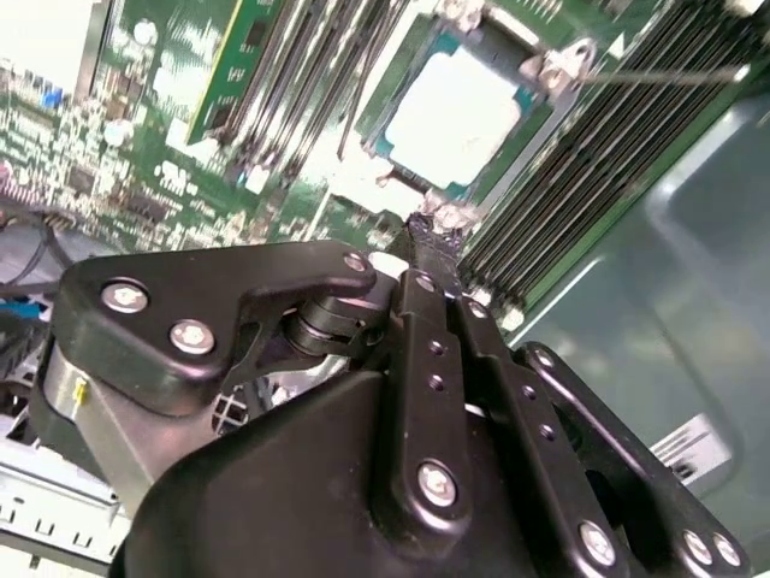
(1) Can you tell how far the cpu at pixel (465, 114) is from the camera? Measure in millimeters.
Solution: 189
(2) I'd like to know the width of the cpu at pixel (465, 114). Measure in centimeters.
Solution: 4.3
